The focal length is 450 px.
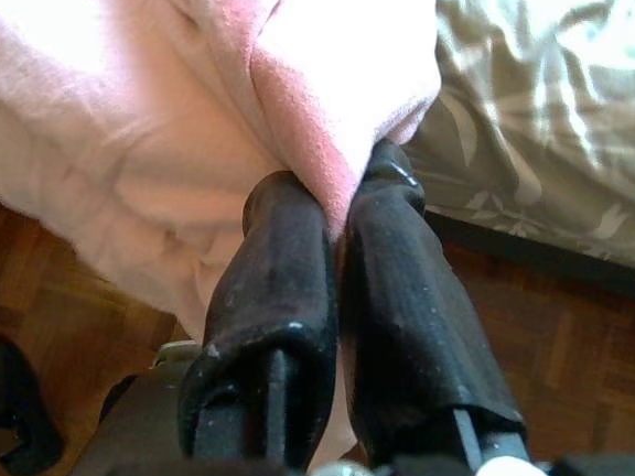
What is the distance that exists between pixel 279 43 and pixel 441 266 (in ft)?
0.146

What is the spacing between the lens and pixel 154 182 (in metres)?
0.111

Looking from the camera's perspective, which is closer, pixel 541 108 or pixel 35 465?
pixel 541 108

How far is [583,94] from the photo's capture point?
27.4 cm

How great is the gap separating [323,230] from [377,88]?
0.105 feet

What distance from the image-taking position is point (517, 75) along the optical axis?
26.8 centimetres

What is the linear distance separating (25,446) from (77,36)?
2.294 ft

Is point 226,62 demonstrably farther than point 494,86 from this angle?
No

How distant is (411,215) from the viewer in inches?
2.61

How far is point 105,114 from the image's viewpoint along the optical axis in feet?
0.346

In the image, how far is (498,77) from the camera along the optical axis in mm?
268

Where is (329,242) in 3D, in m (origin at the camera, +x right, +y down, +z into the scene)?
(0.001, 0.001, 0.064)

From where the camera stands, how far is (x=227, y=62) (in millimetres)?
79

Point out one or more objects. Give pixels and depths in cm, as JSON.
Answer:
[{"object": "pink quilt", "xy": [178, 106], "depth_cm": 10.0}]

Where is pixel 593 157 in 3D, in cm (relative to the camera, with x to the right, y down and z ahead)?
(18.5, -5.4, 29.7)

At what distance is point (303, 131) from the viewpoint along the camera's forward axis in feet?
0.225

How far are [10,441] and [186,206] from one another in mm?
688

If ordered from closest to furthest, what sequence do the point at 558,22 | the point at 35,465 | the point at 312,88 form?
the point at 312,88 → the point at 558,22 → the point at 35,465
